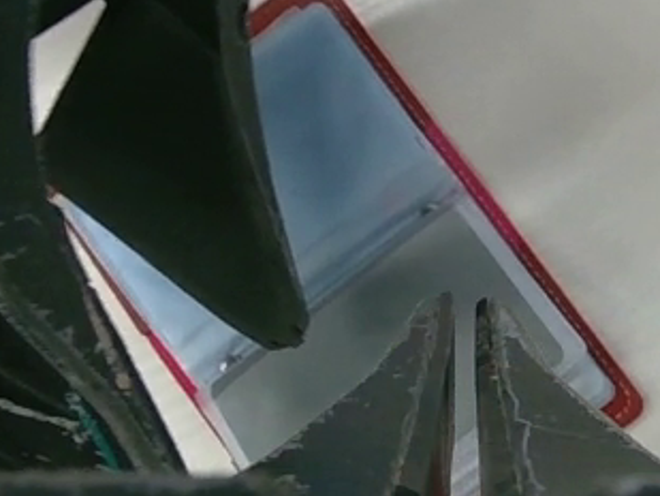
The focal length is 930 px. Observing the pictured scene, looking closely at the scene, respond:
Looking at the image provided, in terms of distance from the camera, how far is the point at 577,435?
0.087 meters

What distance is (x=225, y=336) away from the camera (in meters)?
0.269

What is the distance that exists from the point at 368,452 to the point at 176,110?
0.132m

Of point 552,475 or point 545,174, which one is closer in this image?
point 552,475

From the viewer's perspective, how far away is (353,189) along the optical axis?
262mm

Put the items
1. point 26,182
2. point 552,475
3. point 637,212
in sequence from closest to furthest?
1. point 552,475
2. point 26,182
3. point 637,212

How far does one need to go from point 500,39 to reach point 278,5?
0.066 metres

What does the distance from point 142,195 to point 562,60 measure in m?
0.123

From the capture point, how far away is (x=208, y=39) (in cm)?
19.3

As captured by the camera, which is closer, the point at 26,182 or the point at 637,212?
the point at 26,182

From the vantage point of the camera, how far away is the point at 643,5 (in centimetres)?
25.1

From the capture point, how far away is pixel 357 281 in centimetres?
25.9

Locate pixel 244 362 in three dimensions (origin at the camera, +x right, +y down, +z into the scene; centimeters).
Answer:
(-2.2, 3.1, 26.5)

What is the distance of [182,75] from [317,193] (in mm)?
74

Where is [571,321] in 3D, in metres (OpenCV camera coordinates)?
(0.068, 0.021, 0.252)

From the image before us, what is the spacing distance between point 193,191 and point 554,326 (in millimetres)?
101

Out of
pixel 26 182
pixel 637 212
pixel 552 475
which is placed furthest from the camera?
pixel 637 212

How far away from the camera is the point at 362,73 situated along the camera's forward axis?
0.860ft

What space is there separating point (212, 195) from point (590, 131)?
0.363 ft

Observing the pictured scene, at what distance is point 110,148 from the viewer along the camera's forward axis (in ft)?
0.699

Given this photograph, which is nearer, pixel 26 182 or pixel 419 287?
pixel 26 182

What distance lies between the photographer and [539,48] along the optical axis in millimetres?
258

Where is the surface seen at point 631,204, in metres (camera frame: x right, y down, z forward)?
(0.085, -0.012, 0.251)
